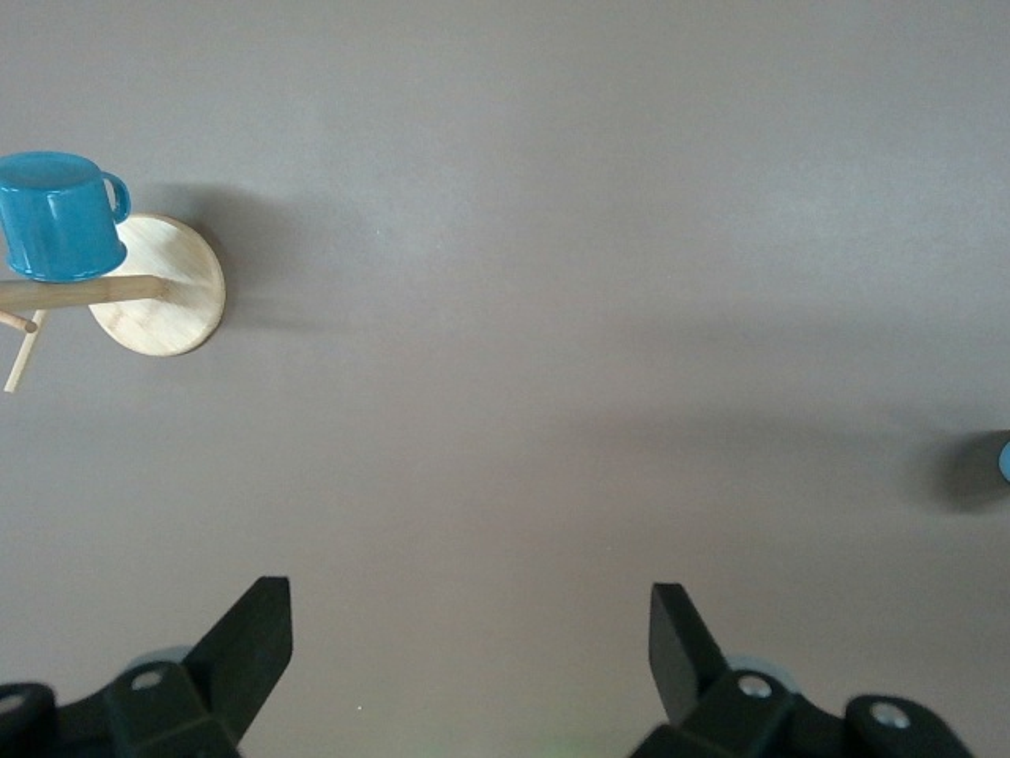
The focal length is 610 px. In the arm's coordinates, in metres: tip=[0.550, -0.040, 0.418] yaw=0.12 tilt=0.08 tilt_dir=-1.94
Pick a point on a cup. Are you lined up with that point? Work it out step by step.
Cup: pixel (57, 217)
Where the gripper would land: (515, 382)
Offset right in the image ≈ -0.303 m
Offset up in the image ≈ 0.143 m
Image right, in the arm's axes = (cos(yaw), sin(yaw)) = (cos(0.12), sin(0.12)) = (0.993, 0.120)
Image up, in the arm's axes = (-sin(yaw), cos(yaw)) = (-0.120, 0.993)
Move = offset right * image right + offset up * image up = -0.303 * (0.993, 0.120) + 0.143 * (-0.120, 0.993) = (-0.318, 0.106) m
Goal = tip + move = (0.550, -0.040) + (-0.318, 0.106) = (0.232, 0.066) m
Length of the move = sqrt((-0.318)^2 + 0.106^2) = 0.335 m
Lined up (within 0.02 m)? 0.335 >= 0.02, so no
